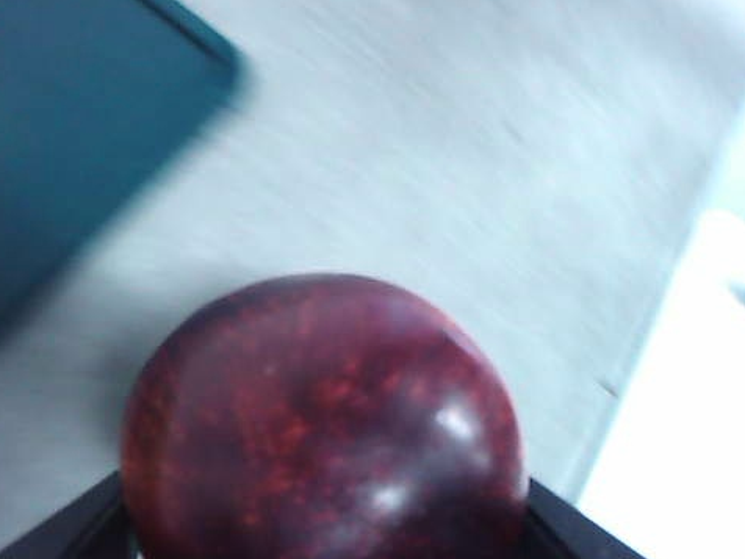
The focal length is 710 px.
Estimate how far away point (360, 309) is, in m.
0.092
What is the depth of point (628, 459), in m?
0.365
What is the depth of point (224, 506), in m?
0.083
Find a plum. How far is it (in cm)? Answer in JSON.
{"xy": [324, 470], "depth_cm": 8.2}
